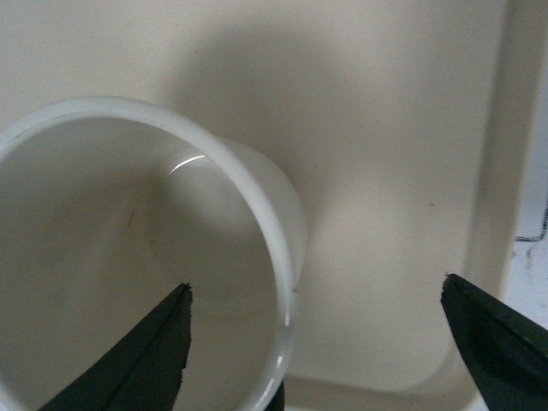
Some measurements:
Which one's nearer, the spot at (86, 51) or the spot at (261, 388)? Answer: the spot at (261, 388)
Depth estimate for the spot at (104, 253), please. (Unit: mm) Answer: about 143 millimetres
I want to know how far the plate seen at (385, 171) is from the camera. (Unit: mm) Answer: about 154 millimetres
